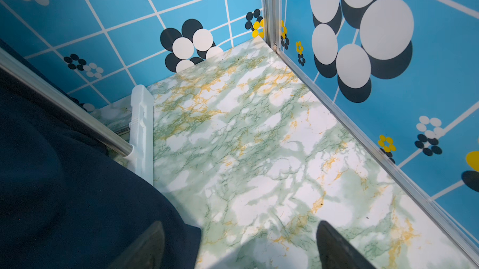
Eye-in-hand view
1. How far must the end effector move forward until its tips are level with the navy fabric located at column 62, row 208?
60 mm
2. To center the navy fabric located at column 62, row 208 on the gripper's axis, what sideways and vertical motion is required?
left: 172 mm / down: 54 mm
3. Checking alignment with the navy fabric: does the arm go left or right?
left
